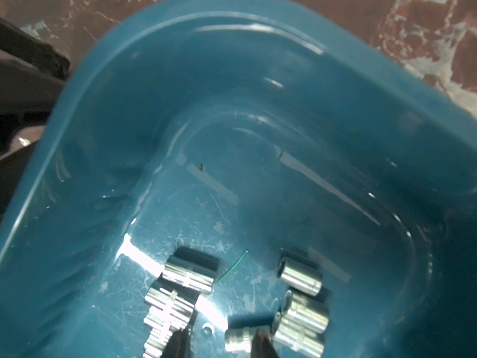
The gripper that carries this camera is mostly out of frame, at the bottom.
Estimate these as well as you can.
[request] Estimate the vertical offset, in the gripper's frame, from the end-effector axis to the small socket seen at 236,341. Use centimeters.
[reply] down by 4
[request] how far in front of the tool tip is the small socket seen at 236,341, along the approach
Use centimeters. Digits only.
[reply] 3
